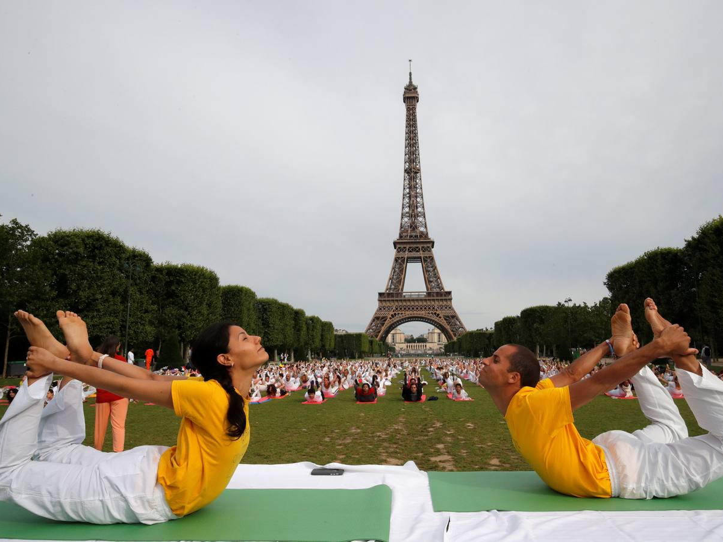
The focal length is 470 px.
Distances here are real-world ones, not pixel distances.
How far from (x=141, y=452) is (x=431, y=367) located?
97.4 ft

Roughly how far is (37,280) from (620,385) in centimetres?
2541

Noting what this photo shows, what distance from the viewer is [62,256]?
2493cm

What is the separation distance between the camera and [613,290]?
3460 cm

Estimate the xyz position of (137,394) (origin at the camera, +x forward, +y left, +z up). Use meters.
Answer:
(2.49, 1.16, -0.64)

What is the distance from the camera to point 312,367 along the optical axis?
28.1m

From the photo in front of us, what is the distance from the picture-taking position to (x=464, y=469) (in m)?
5.51

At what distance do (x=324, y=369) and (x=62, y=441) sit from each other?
831 inches

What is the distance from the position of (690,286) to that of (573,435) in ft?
102

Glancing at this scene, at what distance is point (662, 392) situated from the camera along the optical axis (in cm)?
332

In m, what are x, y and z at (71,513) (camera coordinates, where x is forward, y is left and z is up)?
(2.67, 1.60, -1.34)

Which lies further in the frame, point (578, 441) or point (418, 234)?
point (418, 234)

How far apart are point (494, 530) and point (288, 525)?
1.19m

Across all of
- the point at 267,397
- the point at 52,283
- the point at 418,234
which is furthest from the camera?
the point at 418,234

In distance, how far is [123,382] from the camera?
2476 mm

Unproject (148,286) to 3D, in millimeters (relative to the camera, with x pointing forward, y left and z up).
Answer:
(29367, 13002, -993)

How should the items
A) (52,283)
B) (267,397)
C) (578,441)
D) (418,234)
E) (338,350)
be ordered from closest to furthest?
(578,441) < (267,397) < (52,283) < (418,234) < (338,350)

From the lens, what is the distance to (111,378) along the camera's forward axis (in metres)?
2.46

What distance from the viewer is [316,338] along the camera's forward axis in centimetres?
6030

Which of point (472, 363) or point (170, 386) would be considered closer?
point (170, 386)

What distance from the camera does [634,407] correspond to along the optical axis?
1154 centimetres

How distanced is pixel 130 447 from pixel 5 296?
19.2 meters

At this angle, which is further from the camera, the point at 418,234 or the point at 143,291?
the point at 418,234
